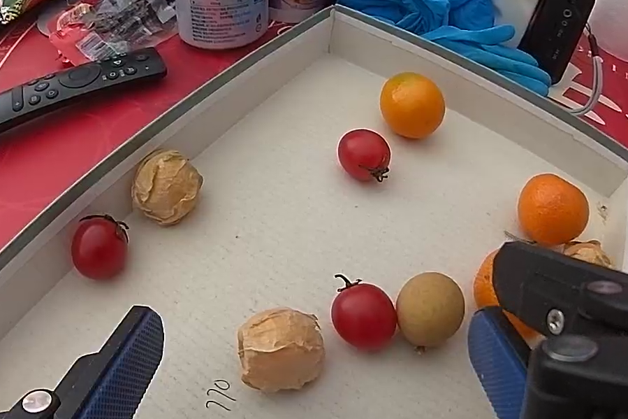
If a loop walks image rows from top to bottom, which of the tomato at (365, 320) or the orange at (552, 206) does it hit last? the tomato
If this photo were rotated a quarter turn anticlockwise, which part would the orange at (552, 206) end up in, top or bottom? top
If one arm comes in from the left edge of the photo and another from the right, which arm is farther from the orange at (552, 206), left or right? left
If pixels are streamed from the bottom row upward, does the tomato at (365, 320) arrive after the orange at (552, 206)? no
